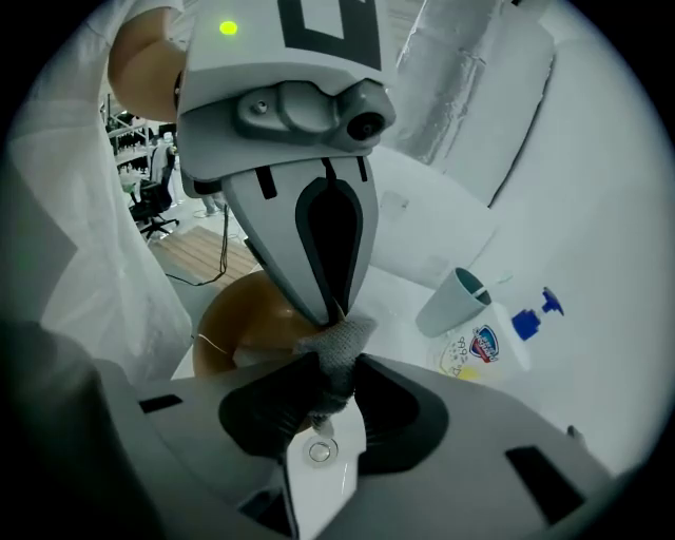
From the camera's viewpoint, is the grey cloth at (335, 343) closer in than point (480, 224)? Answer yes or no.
yes
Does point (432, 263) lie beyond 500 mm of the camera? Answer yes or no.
no
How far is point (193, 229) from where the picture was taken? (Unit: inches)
I'd say 57.0 in.
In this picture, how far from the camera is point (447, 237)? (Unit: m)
Maybe 0.335 m.
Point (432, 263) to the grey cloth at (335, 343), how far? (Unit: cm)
Roughly 39.3 cm.
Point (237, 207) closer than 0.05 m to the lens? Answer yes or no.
no
